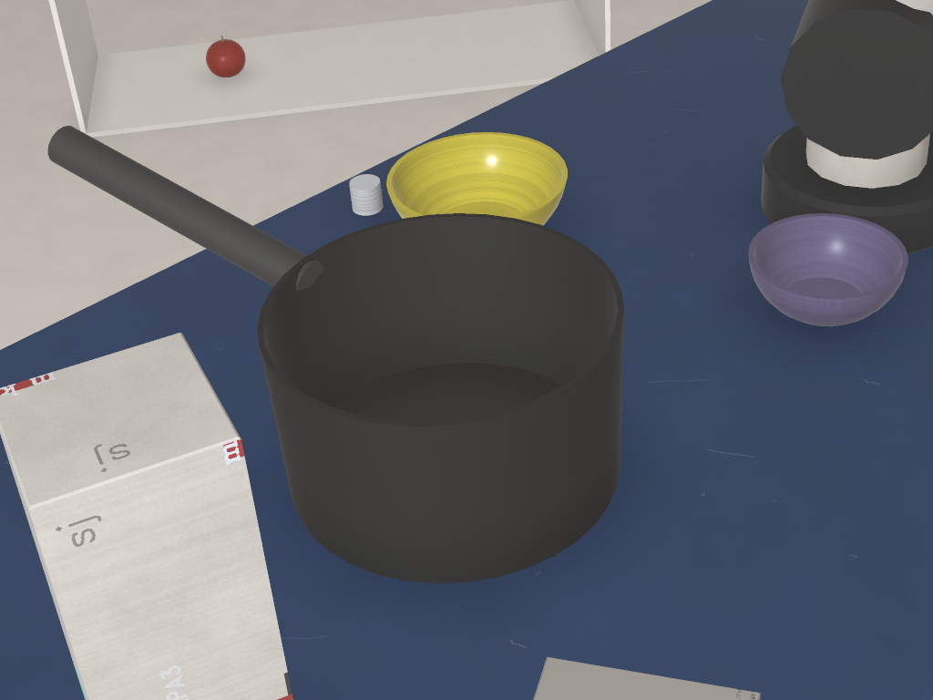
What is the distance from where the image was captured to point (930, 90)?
2.725 ft

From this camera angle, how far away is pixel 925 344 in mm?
828

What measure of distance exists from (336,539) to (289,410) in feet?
0.230

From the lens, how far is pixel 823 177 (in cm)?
90.6

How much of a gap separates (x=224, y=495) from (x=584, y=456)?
0.237m

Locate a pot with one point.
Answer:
(422,359)

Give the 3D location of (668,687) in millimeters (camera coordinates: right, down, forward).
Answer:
(74, 124, 569)

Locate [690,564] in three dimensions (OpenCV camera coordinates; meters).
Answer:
(0.102, 0.098, 0.709)

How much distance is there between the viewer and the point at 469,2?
2.718m

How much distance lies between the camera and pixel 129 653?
52.0 cm

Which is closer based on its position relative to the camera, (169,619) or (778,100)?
(169,619)

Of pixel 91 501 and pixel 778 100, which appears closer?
pixel 91 501

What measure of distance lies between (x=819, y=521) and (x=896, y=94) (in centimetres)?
25.5

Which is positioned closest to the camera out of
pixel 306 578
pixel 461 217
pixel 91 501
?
pixel 91 501

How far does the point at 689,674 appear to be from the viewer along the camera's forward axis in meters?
0.657

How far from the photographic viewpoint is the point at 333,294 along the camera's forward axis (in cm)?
78.4

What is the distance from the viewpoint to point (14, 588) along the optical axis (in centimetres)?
72.6

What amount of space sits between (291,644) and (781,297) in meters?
0.323
